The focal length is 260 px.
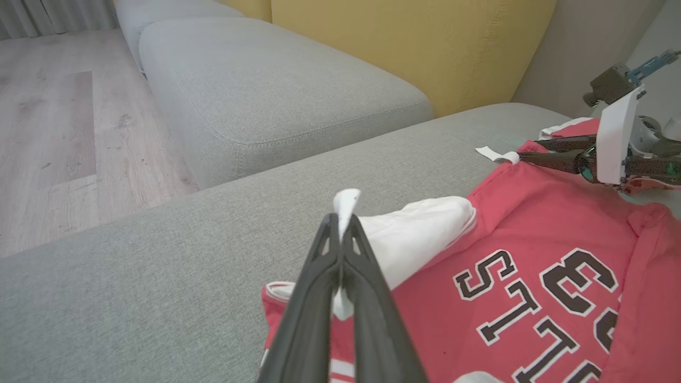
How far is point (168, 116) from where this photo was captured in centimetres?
70.5

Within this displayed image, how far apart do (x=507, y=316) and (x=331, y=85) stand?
1.750ft

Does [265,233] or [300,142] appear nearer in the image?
[265,233]

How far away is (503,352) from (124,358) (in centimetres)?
24.3

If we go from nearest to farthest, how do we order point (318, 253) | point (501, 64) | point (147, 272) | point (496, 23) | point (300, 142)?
point (318, 253) < point (147, 272) < point (300, 142) < point (496, 23) < point (501, 64)

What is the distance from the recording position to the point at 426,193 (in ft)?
0.938

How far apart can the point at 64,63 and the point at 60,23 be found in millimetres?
1092

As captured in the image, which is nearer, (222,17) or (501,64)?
(501,64)

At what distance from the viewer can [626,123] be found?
0.231m

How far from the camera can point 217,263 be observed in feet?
0.686

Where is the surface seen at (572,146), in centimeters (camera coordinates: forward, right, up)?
(32.5, 30.2, 7.3)

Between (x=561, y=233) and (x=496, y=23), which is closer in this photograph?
(x=561, y=233)

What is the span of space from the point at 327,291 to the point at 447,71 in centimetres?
74.5

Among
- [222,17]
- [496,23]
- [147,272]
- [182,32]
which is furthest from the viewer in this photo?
[222,17]

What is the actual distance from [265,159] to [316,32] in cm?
84.3

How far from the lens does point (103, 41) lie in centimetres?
197.1

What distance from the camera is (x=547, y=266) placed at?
0.220m

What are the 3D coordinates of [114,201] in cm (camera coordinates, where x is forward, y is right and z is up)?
(74.6, -66.6, 0.3)

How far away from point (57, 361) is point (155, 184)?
0.795 meters

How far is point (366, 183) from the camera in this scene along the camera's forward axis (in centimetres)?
29.8

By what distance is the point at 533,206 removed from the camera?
275 millimetres

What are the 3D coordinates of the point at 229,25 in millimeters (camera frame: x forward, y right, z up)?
(943, -412, 657)

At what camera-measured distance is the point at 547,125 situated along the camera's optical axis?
1.605 feet
